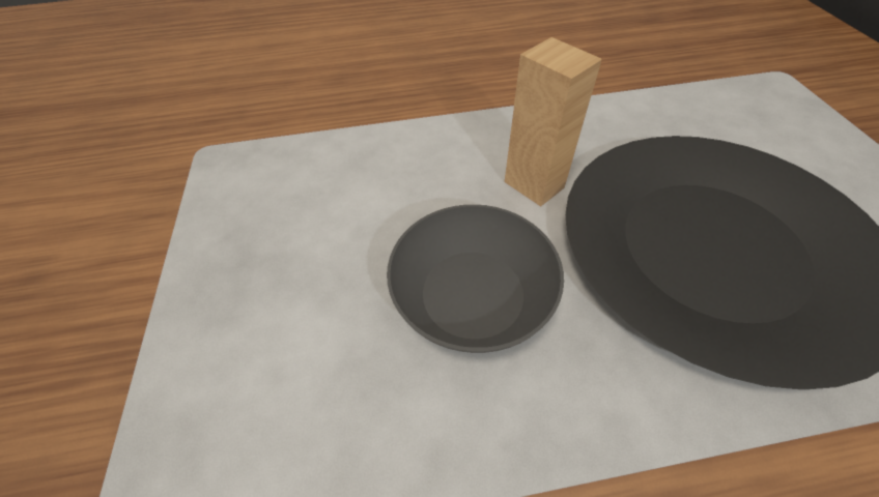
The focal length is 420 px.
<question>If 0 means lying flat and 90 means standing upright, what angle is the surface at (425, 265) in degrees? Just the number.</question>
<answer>47</answer>
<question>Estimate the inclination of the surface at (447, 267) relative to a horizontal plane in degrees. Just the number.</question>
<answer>0</answer>
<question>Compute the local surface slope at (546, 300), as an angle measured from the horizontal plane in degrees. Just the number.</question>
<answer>59</answer>
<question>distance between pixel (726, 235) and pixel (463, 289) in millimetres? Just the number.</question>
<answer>200</answer>
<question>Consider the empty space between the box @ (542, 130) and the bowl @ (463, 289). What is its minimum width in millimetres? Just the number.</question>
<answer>47</answer>
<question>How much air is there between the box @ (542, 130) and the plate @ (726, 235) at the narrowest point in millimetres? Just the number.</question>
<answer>7</answer>
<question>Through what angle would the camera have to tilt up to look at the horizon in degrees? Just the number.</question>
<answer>53</answer>
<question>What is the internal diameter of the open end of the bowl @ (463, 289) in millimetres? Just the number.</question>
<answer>105</answer>
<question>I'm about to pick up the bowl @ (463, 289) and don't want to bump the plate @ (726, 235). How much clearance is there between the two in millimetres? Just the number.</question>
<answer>23</answer>
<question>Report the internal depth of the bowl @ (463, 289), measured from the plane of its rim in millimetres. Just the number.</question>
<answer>29</answer>
